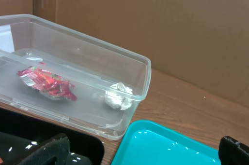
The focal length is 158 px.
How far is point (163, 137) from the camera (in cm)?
33.7
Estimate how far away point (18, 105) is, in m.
0.273
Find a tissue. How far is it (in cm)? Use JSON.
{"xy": [119, 94], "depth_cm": 23.8}
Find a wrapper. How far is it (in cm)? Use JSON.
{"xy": [48, 83], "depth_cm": 24.8}
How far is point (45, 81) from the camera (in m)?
0.246
